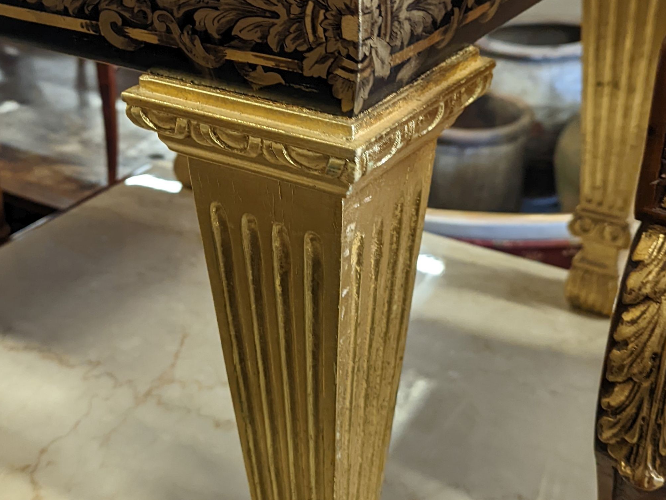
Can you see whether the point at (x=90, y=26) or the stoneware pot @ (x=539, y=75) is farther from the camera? The stoneware pot @ (x=539, y=75).
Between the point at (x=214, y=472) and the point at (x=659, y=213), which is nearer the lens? The point at (x=659, y=213).
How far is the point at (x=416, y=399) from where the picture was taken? 1.33 m.
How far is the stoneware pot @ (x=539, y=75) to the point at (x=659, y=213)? 1.64 m.
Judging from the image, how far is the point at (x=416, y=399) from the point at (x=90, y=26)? 0.64 m.
